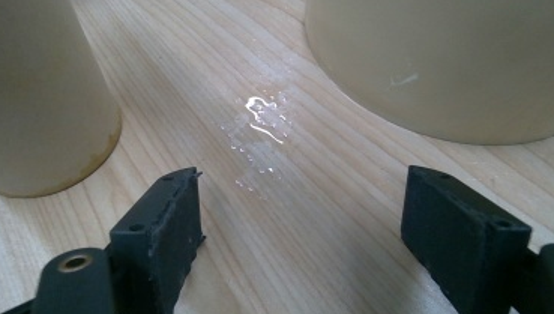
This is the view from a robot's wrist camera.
Question: Which has the larger depth value, the cup at <27, 90> or point <137, 72>?
Answer: Point <137, 72>

Question: Which object has the greater depth, point <122, 299> or point <362, 176>?
Answer: Point <362, 176>

Question: Now find how far the cup at <27, 90> is from the container at <452, 53>. I need it in millimeters.
Answer: 117 millimetres

Question: In this picture, how far from the camera is the container at <452, 53>? I need it in millimeters.
Answer: 97 millimetres

Question: In this picture, how far from the camera is point <362, 205>? I need it in millimeters.
Answer: 109 millimetres

